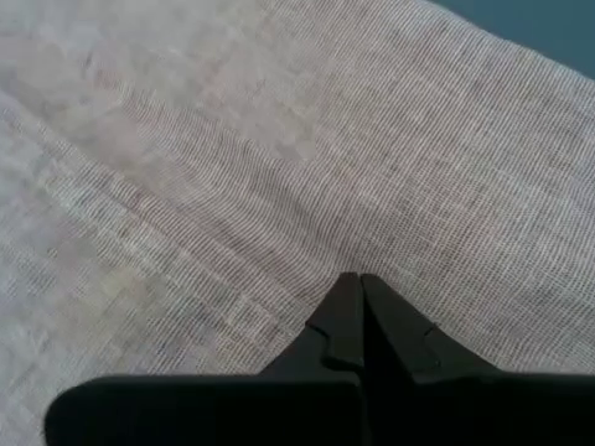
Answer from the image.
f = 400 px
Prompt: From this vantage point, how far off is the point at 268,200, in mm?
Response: 131

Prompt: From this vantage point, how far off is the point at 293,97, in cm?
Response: 14.0

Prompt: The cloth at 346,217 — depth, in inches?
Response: 5.0

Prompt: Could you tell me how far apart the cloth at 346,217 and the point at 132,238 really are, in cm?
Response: 6.9

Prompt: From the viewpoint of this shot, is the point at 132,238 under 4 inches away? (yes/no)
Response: no

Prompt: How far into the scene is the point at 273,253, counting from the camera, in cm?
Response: 12.8

